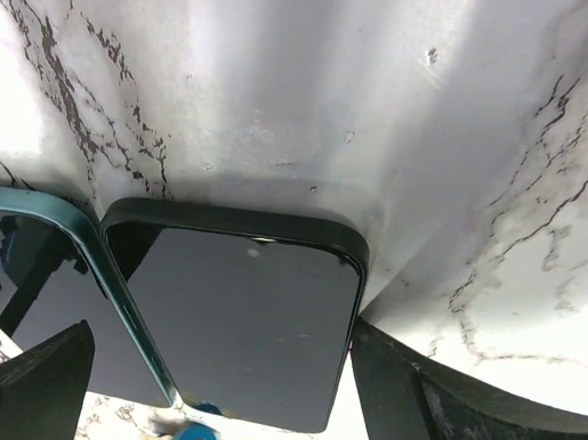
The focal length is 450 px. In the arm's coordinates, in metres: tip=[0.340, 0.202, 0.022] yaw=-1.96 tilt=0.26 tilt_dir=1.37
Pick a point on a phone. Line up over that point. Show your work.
Phone: at (246, 295)
Where the gripper would land: (223, 330)
Gap right in the image ~ 0.008 m
Gap up in the image ~ 0.024 m
Image right, in the arm's axes = (cos(yaw), sin(yaw)) = (cos(-1.96), sin(-1.96)) = (-0.379, -0.925)
Image up, in the arm's axes = (-sin(yaw), cos(yaw)) = (0.925, -0.379)
Move = gap right * image right + gap up * image up = 0.008 * (-0.379, -0.925) + 0.024 * (0.925, -0.379) = (0.019, -0.016) m
Goal = tip + move = (0.340, 0.202) + (0.019, -0.016) = (0.359, 0.186) m
Length of the move = sqrt(0.019**2 + (-0.016)**2) = 0.025 m
Lined up already (within 0.02 m)? 0.025 >= 0.02, so no
